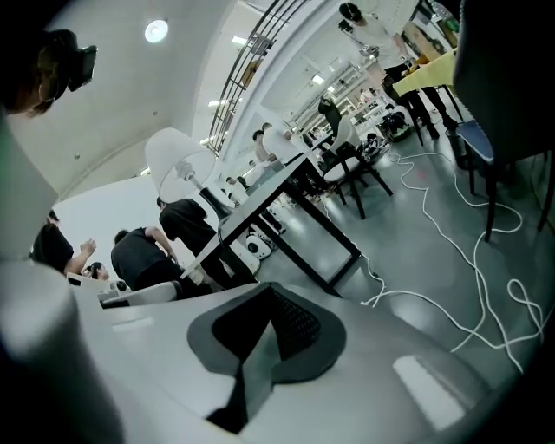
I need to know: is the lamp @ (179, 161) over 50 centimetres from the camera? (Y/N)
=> N
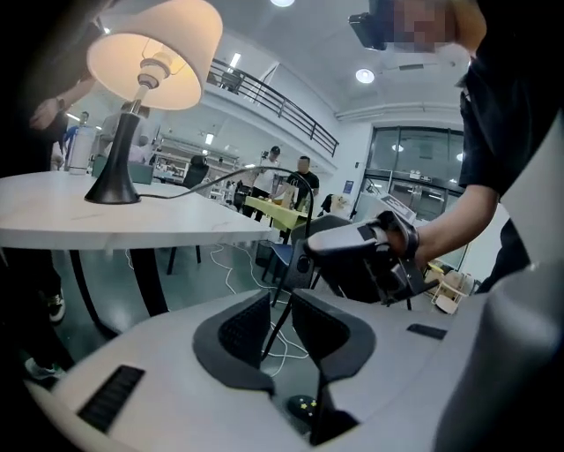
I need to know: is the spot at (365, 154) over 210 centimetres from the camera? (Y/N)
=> Y
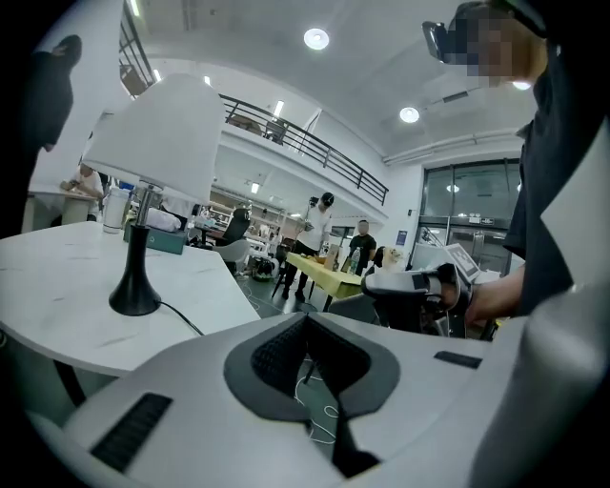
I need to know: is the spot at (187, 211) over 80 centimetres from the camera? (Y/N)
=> Y
